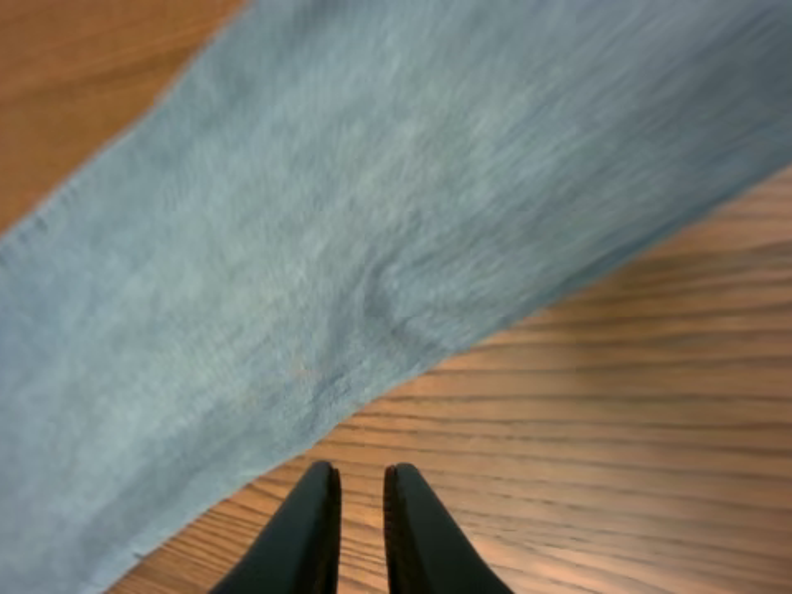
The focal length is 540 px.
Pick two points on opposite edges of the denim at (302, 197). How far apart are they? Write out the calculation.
Actual span ≈ 17.2 cm
Endpoints: (209, 46), (412, 375)
Span in the image = √((412 - 209)² + (375 - 46)²) = 387 px
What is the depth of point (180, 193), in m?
0.262
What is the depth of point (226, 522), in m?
0.280
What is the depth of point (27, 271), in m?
0.328
